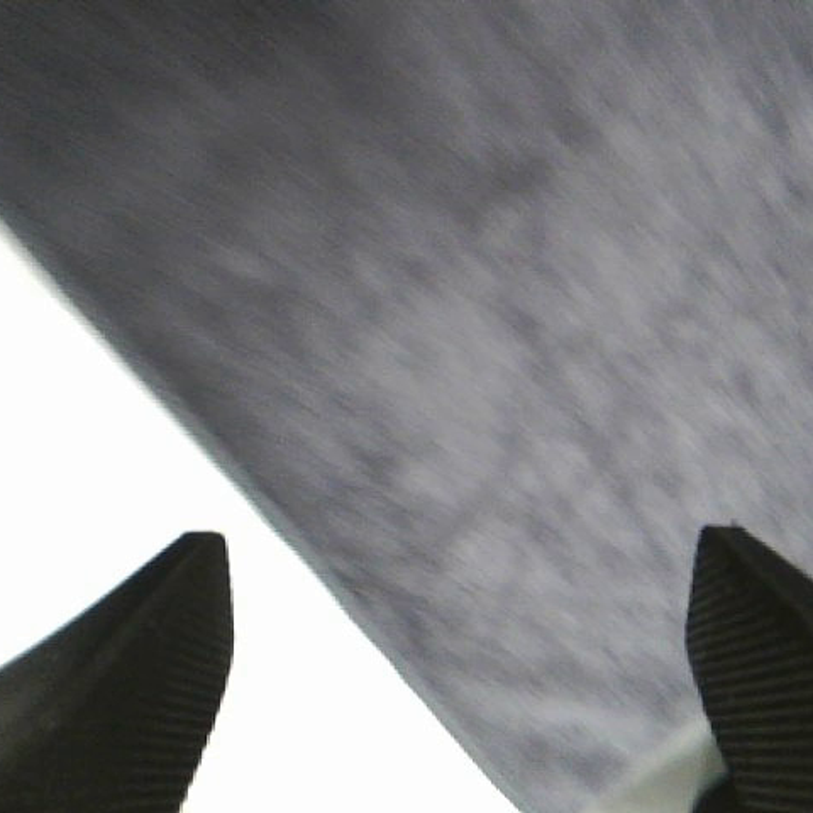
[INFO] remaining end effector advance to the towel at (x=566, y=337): 6 inches
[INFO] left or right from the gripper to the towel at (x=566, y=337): right
